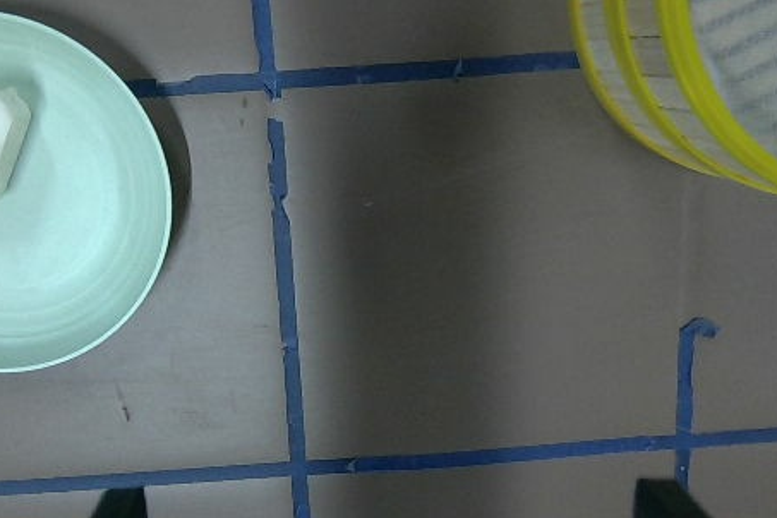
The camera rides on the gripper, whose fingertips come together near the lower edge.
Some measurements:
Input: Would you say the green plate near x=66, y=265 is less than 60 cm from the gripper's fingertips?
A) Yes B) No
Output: A
